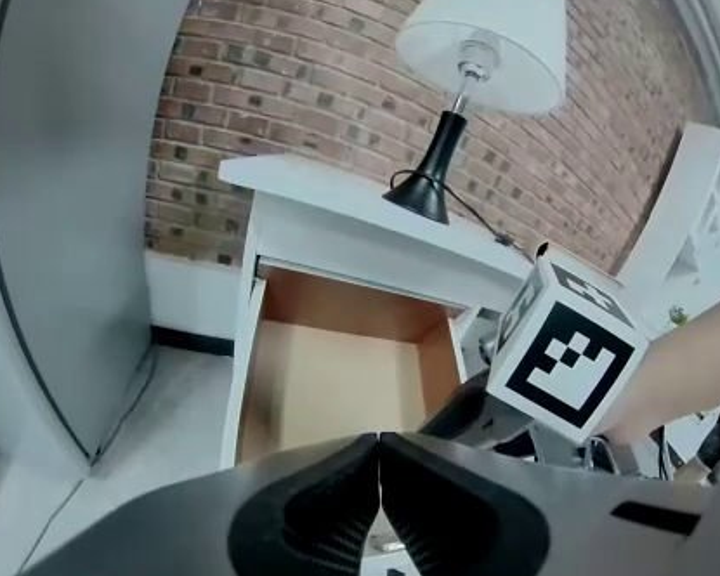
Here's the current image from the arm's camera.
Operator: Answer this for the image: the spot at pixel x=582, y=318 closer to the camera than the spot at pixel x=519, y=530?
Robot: nope
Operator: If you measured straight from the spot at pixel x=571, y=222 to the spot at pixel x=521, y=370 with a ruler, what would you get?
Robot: 130 cm
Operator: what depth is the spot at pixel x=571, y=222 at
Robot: 99 cm
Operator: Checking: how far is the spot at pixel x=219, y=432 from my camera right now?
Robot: 66 cm
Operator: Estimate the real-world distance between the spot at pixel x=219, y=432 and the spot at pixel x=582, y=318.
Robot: 88 cm
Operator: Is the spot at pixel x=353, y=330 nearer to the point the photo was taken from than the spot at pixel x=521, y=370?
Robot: nope
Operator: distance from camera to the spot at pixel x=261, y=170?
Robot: 21 cm
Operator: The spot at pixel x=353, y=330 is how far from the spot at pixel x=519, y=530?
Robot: 39 cm
